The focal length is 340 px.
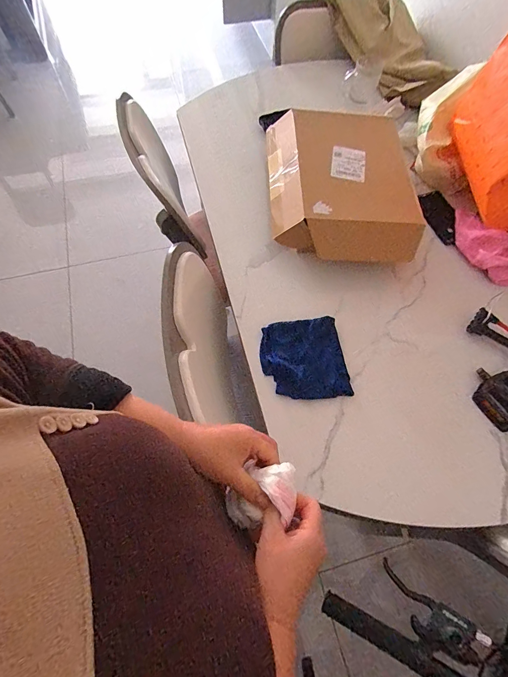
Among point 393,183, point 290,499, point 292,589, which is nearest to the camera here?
point 292,589

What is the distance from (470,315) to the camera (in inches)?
27.92

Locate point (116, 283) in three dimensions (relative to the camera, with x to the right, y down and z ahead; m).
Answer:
(-0.680, -0.272, 1.674)

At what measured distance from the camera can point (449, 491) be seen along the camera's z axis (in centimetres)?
56.0

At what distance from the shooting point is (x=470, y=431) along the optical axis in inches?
23.99

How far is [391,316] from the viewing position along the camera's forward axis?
2.278ft

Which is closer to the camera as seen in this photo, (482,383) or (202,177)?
(482,383)

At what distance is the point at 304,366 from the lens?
2.066ft

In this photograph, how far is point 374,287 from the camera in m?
0.715

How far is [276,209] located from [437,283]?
0.392 metres

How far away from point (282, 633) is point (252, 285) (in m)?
0.560

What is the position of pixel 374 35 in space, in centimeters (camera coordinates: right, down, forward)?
(36.3, -91.5, 102.0)

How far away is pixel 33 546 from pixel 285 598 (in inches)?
9.49

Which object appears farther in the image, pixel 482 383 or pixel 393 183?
pixel 393 183

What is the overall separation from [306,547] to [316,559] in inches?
0.59

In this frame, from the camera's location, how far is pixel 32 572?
0.166 meters

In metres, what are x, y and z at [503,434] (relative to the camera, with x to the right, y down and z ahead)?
(0.449, 0.173, 0.609)

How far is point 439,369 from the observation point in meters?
0.657

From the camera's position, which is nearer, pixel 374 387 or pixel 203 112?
pixel 374 387

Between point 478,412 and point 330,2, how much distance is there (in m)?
1.289

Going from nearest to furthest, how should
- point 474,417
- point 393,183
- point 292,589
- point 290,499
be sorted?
point 292,589 → point 290,499 → point 474,417 → point 393,183

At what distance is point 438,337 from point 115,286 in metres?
1.515

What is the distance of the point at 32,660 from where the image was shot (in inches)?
5.76
